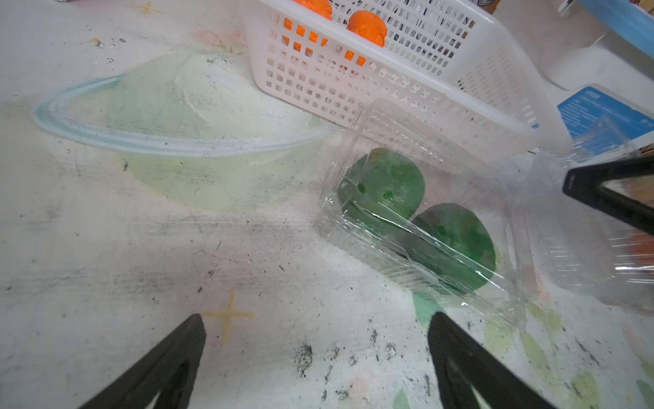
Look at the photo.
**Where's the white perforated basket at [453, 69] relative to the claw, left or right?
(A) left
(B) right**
B

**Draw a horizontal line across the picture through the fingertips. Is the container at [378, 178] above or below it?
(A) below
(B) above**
B

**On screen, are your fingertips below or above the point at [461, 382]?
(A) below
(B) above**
B

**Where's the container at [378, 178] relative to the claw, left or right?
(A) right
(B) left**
A

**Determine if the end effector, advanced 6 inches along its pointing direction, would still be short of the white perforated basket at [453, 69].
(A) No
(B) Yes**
B

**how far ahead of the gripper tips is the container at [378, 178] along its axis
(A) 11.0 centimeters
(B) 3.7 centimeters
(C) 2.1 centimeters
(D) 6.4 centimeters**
A

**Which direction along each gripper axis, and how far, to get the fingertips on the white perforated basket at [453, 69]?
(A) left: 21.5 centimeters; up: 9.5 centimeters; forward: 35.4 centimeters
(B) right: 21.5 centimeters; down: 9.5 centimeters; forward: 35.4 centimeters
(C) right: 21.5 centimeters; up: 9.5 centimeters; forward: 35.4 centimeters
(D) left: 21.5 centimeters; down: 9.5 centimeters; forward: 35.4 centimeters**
C

